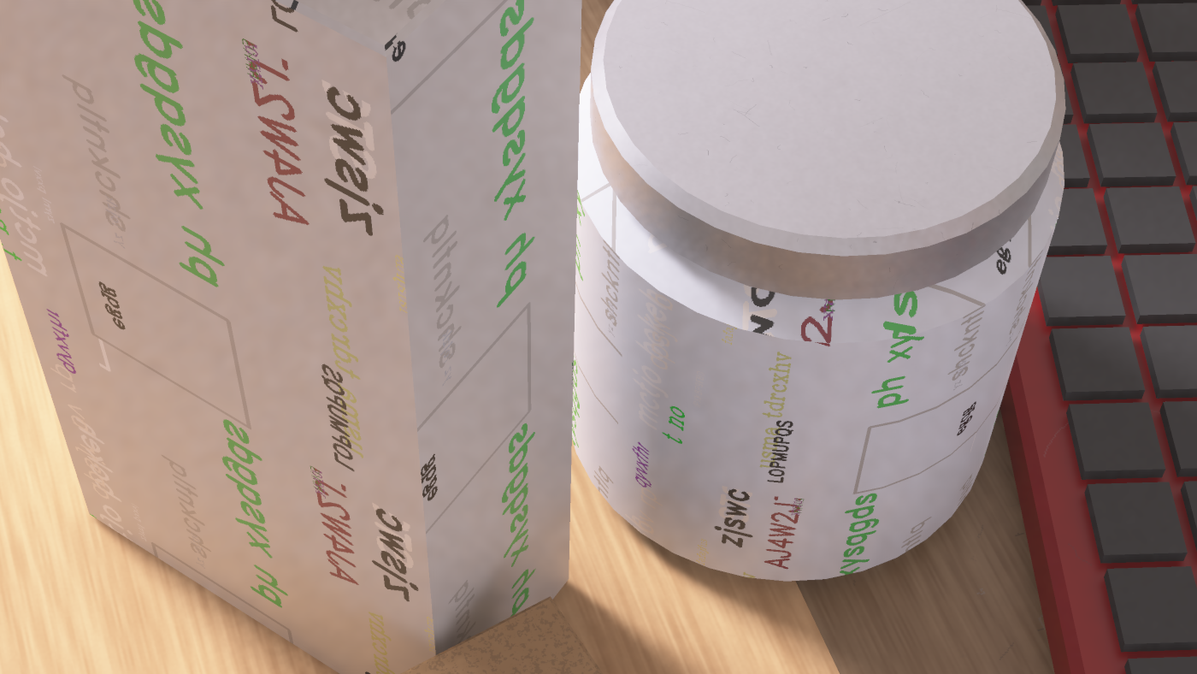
<question>Which has the lower depth value, point (1070, 183) or point (869, 149)?</question>
<answer>Point (869, 149).</answer>
<question>which one closer to camera, the jar seen at (805, 267) or point (1136, 173)?</question>
<answer>The jar seen at (805, 267).</answer>
<question>How far does the camera sit from point (604, 105)? I need it in meters.</question>
<answer>Roughly 0.337 m.</answer>
<question>Out of point (991, 499) and point (400, 579), which is closer in?</question>
<answer>Point (400, 579).</answer>
<question>What's the camera depth reading for point (191, 339)? I need it in meters.</question>
<answer>Roughly 0.320 m.</answer>
<question>Any idea how far the jar seen at (805, 267) is from point (1070, 183)? I need it in meters.</question>
<answer>Roughly 0.143 m.</answer>
